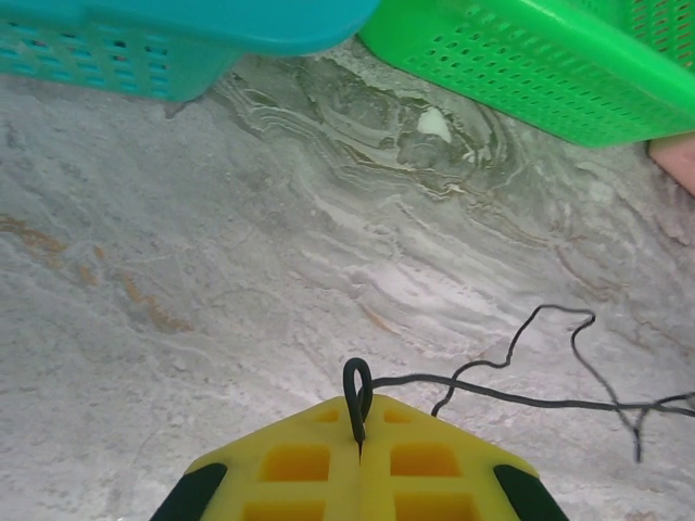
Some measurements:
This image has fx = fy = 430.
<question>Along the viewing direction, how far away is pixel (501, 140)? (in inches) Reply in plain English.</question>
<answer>The depth of pixel (501, 140) is 9.9 in.</answer>
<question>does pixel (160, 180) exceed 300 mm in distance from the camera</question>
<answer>No.</answer>
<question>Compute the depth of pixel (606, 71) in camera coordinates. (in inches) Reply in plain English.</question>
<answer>From the viewpoint of this photo, pixel (606, 71) is 6.1 in away.</answer>
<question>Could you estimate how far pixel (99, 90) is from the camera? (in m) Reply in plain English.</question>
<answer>In camera coordinates, pixel (99, 90) has a depth of 0.168 m.</answer>
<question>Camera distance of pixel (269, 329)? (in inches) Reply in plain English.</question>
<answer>From the lens, pixel (269, 329) is about 7.2 in away.</answer>
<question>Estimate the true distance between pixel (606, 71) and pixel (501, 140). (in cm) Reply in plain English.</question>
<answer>Between pixel (606, 71) and pixel (501, 140), the distance is 9.7 cm.</answer>
